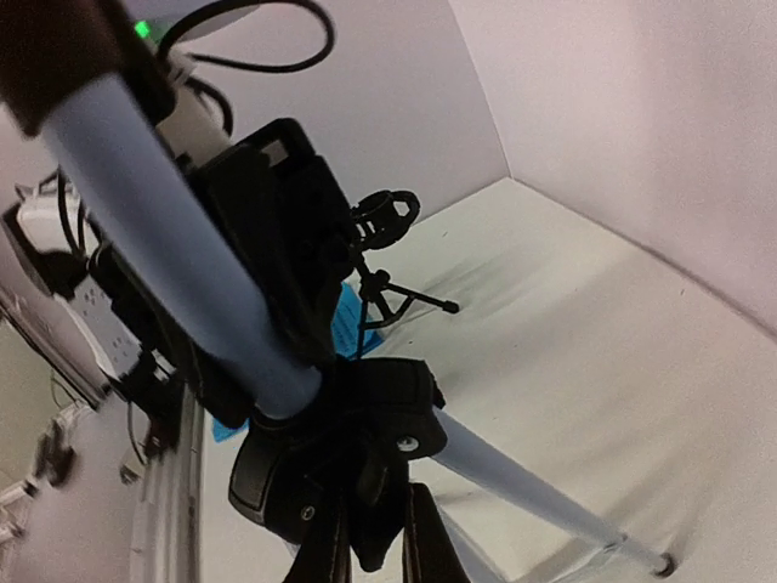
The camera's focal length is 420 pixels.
[request] In this wrist-cam shot, is the mic stand at pixel column 386, row 219 on the left or the right side of the fingers?
[reply] right
[request] Distance, please: fingertips to the silver tripod legs at pixel column 522, row 480. Give it in mm.
[reply] ~57 mm
[request] Alignment to the tripod hub at pixel column 364, row 450, two components please: lateral and vertical. Give it in mm.
[reply] left 3 mm, up 11 mm
[request] tcp to the mic stand at pixel column 386, row 219 along the approach axis, how far
Give it in mm.
[reply] ~354 mm
[request] What is the remaining forward travel for the fingers to reach the tripod hub at pixel column 364, row 450? Give it in mm.
[reply] ~9 mm
